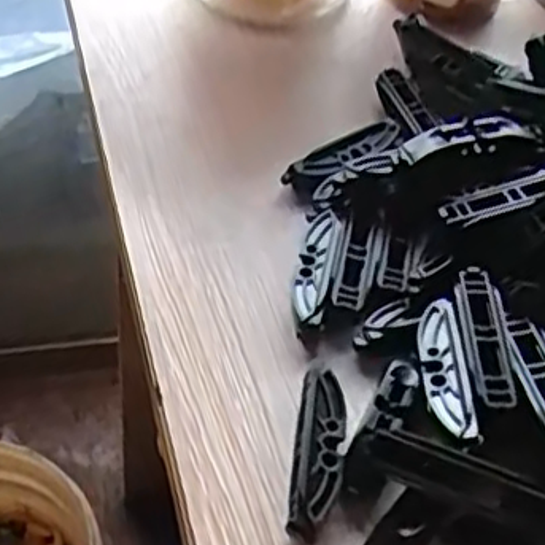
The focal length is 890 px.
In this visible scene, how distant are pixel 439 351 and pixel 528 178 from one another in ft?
0.374

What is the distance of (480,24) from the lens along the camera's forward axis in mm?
620

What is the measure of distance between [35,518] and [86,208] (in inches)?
19.37

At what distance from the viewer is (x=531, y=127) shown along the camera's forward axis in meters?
0.476

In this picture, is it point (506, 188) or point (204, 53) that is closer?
point (506, 188)

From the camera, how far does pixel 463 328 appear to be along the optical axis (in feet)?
1.314

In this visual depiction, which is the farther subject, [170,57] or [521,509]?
[170,57]

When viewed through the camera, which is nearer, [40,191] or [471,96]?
[471,96]

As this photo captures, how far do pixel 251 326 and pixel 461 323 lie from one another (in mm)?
98

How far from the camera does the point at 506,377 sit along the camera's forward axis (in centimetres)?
38.2

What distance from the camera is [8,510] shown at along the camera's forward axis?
40.44 inches

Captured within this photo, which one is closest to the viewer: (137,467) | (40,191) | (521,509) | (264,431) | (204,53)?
(521,509)

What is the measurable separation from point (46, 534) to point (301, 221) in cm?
72.5

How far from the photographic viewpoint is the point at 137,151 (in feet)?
1.645

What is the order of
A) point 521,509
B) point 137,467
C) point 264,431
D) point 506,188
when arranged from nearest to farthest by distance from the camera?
point 521,509, point 264,431, point 506,188, point 137,467

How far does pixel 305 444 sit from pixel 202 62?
28.9cm

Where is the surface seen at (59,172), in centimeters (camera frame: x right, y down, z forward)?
(-30.4, -14.3, 124.6)

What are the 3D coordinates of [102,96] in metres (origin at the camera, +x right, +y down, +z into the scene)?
(-0.104, -0.108, 0.531)

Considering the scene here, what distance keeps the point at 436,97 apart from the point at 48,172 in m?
0.819

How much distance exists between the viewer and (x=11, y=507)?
40.30 inches

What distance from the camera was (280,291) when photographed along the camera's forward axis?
0.440 metres

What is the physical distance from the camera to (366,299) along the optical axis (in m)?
0.428

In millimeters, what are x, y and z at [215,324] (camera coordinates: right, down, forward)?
(-28, 25, 428)
